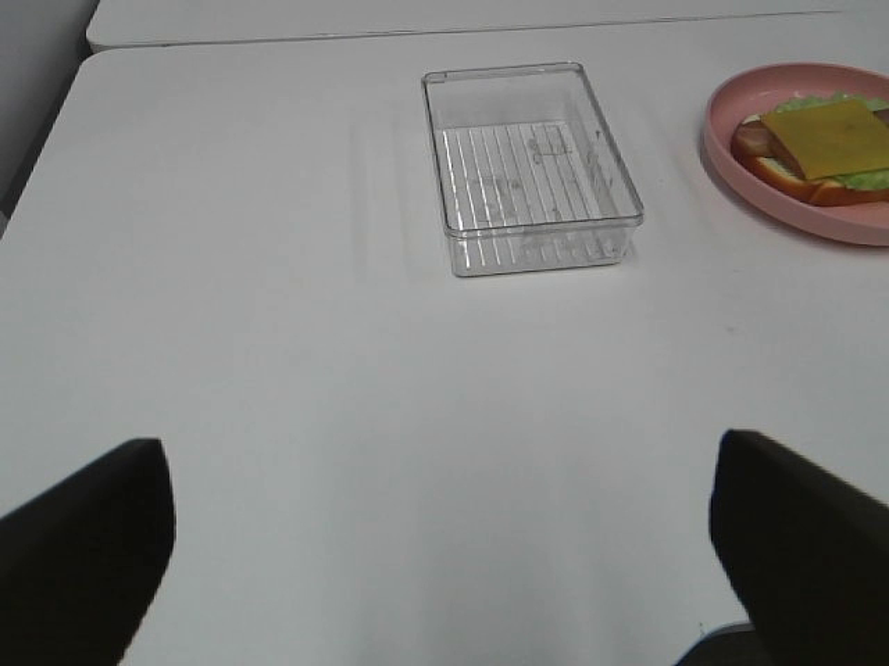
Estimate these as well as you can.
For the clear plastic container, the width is 14.1 cm.
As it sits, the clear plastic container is 4.4 cm tall.
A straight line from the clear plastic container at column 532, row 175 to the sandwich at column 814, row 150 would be 21.0 cm long.
